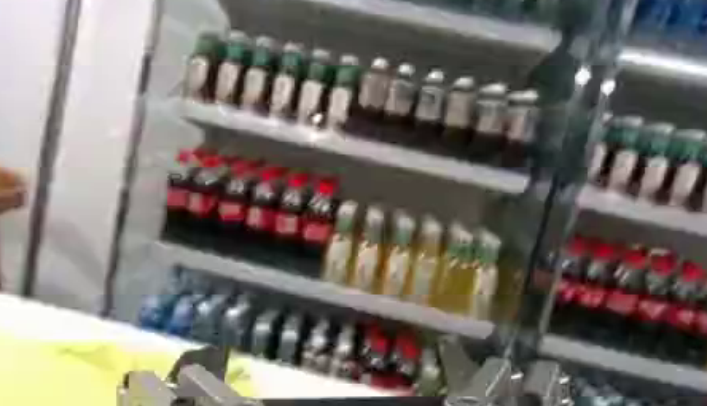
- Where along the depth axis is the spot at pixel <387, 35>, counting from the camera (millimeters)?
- 1318mm.
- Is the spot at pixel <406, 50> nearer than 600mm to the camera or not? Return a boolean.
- False
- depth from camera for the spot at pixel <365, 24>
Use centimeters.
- 131.5cm.
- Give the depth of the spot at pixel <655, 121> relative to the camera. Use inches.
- 49.9in.
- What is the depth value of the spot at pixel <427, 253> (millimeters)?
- 1191mm.
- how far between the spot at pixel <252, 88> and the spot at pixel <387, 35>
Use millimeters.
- 355mm.
